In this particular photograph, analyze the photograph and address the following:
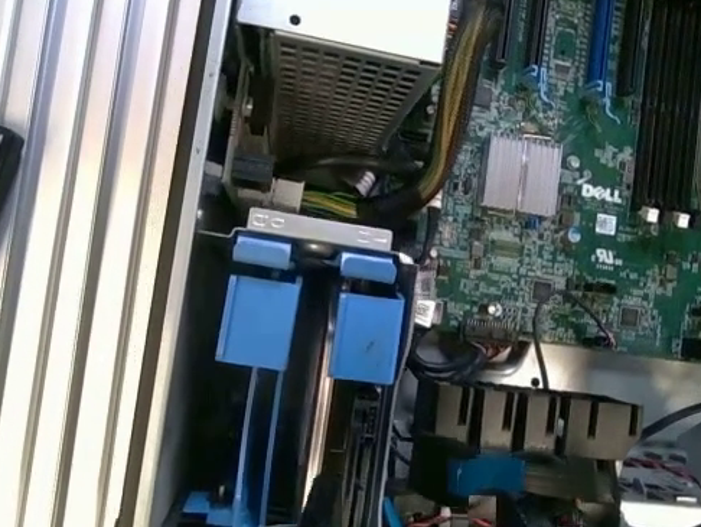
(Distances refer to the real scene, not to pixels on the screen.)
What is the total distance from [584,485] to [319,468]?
0.436 feet

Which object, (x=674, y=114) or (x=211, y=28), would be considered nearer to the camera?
(x=211, y=28)

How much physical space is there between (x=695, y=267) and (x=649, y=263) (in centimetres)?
3.2

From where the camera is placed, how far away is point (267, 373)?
0.199 m

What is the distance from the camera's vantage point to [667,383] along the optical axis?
34.4cm

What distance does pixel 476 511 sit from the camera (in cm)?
22.7

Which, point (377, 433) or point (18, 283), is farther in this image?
point (18, 283)

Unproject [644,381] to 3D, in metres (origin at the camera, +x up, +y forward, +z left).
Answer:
(-0.073, 0.342, -0.182)

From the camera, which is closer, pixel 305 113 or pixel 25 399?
pixel 305 113

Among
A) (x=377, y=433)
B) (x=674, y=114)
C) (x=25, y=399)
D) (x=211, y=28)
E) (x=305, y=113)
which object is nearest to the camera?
(x=211, y=28)

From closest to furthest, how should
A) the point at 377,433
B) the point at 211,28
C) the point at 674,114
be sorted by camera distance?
the point at 211,28
the point at 377,433
the point at 674,114

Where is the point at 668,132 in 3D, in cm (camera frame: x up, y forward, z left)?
(8.0, 33.5, -19.3)

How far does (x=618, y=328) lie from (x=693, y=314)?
0.164 feet

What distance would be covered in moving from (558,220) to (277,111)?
182mm

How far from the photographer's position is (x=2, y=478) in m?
0.307

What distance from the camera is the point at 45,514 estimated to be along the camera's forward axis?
12.21 inches

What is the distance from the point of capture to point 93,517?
0.314 m

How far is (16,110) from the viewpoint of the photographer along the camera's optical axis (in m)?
0.312

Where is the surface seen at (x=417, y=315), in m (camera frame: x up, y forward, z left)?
(-0.023, 0.255, -0.030)

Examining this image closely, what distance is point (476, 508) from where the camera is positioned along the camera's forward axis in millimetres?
228

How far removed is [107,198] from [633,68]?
0.310 m

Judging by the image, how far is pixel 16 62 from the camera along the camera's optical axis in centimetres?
31.3

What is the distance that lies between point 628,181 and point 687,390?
0.139m
